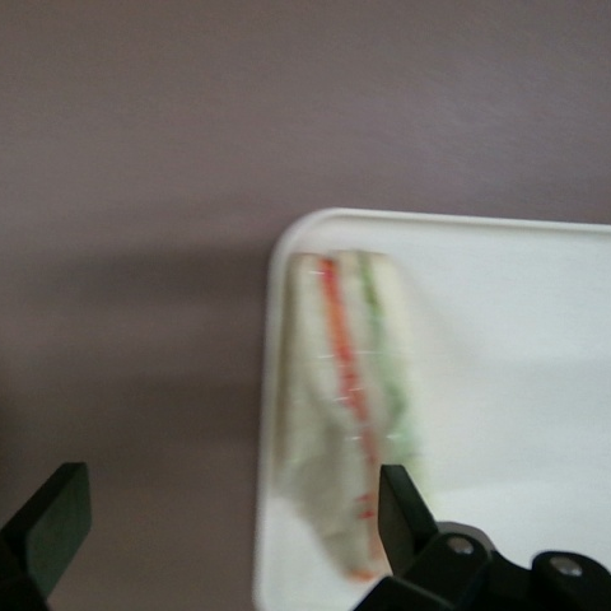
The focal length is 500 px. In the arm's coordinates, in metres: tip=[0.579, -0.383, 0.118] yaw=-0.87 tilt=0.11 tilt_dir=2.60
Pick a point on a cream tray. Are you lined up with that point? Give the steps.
Cream tray: at (551, 382)
Where the gripper would land: (274, 362)
Gap right in the picture ≈ 0.150 m
Gap up in the picture ≈ -0.009 m
Picture right, in the arm's axes = (cos(yaw), sin(yaw)) = (cos(-0.87), sin(-0.87)) = (0.645, -0.764)
Picture up, in the arm's axes = (-sin(yaw), cos(yaw)) = (0.764, 0.645)
Move = gap right * picture right + gap up * picture up = 0.150 * (0.645, -0.764) + (-0.009) * (0.764, 0.645) = (0.090, -0.120) m
New position = tip + move = (0.579, -0.383) + (0.090, -0.120) = (0.669, -0.503) m
Distance to move = sqrt(0.090^2 + (-0.120)^2) = 0.150 m
Lined up (within 0.02 m)? 0.150 >= 0.02, so no
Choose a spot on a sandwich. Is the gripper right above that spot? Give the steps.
Sandwich: at (350, 419)
Where the gripper would land: (274, 362)
Gap right in the picture ≈ 0.042 m
Gap up in the picture ≈ -0.026 m
Picture right, in the arm's axes = (cos(yaw), sin(yaw)) = (cos(-0.87), sin(-0.87)) = (0.645, -0.764)
Picture up, in the arm's axes = (-sin(yaw), cos(yaw)) = (0.764, 0.645)
Move = gap right * picture right + gap up * picture up = 0.042 * (0.645, -0.764) + (-0.026) * (0.764, 0.645) = (0.007, -0.049) m
New position = tip + move = (0.579, -0.383) + (0.007, -0.049) = (0.586, -0.432) m
Distance to move = sqrt(0.007^2 + (-0.049)^2) = 0.049 m
Lined up (within 0.02 m)? 0.049 >= 0.02, so no
